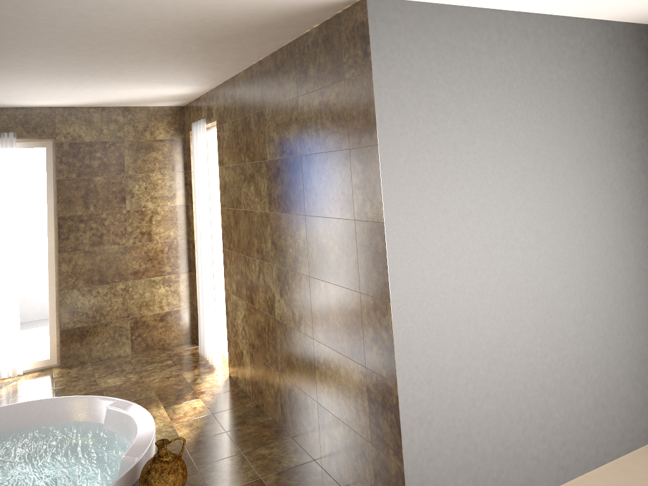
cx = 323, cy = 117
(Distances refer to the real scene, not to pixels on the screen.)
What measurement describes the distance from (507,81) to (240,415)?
9.69 feet

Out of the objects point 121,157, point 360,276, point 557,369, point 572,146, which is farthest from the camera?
point 121,157

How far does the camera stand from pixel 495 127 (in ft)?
9.49

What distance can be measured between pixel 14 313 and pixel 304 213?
3443mm

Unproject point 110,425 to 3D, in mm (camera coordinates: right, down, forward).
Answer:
(-1419, 2049, 3634)

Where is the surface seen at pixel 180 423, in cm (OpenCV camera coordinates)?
(-100, 214, 382)

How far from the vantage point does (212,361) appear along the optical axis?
16.2 feet

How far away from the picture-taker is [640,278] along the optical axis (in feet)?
10.8

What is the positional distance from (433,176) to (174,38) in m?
1.64

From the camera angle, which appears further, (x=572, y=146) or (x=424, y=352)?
(x=572, y=146)

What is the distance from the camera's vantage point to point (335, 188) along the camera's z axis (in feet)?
9.59

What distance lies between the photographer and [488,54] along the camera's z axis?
2932 millimetres

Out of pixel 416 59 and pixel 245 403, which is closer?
pixel 416 59

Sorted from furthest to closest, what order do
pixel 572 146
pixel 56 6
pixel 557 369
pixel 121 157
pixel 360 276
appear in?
pixel 121 157 → pixel 572 146 → pixel 557 369 → pixel 360 276 → pixel 56 6

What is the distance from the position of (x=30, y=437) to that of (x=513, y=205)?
342 cm

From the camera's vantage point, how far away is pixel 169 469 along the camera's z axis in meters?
2.66

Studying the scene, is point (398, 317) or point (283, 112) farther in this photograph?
point (283, 112)

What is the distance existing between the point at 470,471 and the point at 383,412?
0.50 meters

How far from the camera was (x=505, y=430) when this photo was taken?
2.69 meters

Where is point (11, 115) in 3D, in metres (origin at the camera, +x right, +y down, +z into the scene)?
(-2.99, -0.02, 5.23)

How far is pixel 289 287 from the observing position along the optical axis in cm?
350

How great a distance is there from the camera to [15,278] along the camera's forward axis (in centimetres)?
508

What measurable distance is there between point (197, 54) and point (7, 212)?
291cm
